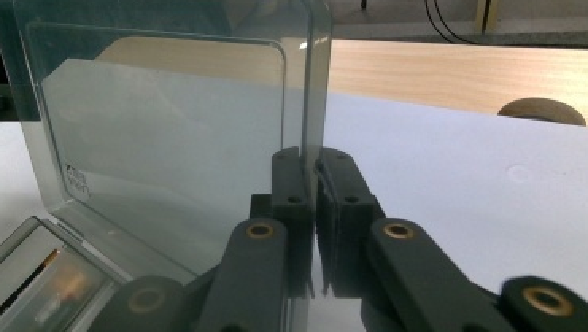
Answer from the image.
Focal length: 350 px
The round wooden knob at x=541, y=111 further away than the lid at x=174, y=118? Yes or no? Yes
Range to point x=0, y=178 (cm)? 31.8cm, roughly.
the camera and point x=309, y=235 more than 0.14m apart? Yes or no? No
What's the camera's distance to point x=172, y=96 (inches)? Looks like 6.3in.
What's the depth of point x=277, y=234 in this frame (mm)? Somewhere near 70mm.
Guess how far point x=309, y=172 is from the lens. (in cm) Around 10.1cm.
